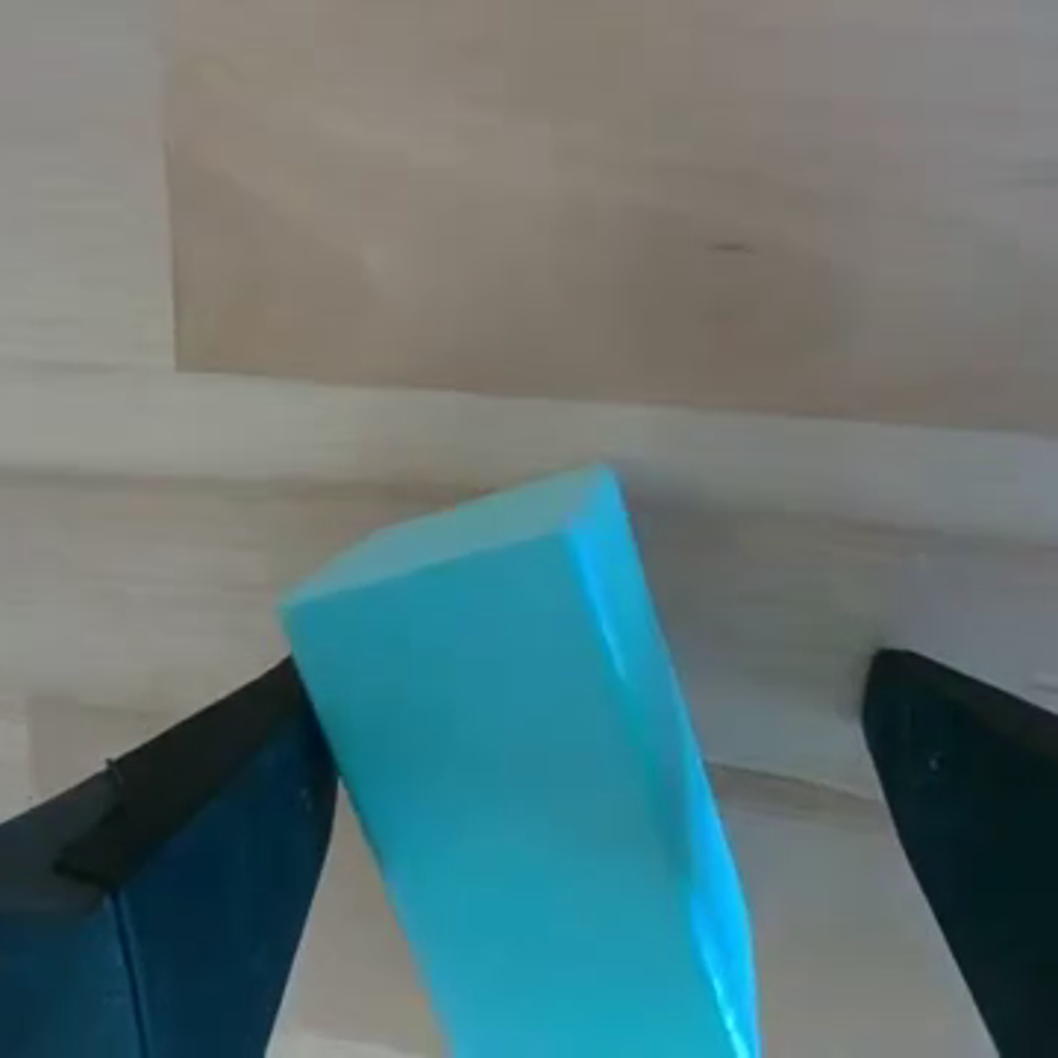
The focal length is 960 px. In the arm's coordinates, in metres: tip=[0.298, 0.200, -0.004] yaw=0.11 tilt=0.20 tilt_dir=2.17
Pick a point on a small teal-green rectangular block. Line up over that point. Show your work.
Small teal-green rectangular block: at (518, 780)
Going straight down, the gripper lands at: (599, 704)
Error right in the picture ≈ -0.007 m
Error up in the picture ≈ 0.000 m
Picture right, in the arm's axes = (cos(yaw), sin(yaw)) = (cos(0.11), sin(0.11)) = (0.994, 0.110)
Picture up, in the arm's axes = (-sin(yaw), cos(yaw)) = (-0.110, 0.994)
Move = error right · picture right + error up · picture up = -0.007 · (0.994, 0.110) + 0.000 · (-0.110, 0.994) = (-0.007, -0.001) m
New position = tip + move = (0.298, 0.200) + (-0.007, -0.001) = (0.291, 0.199) m
Distance to move = √((-0.007)² + (-0.001)²) = 0.007 m
Lined up already (within 0.02 m)? 0.007 < 0.02, so yes
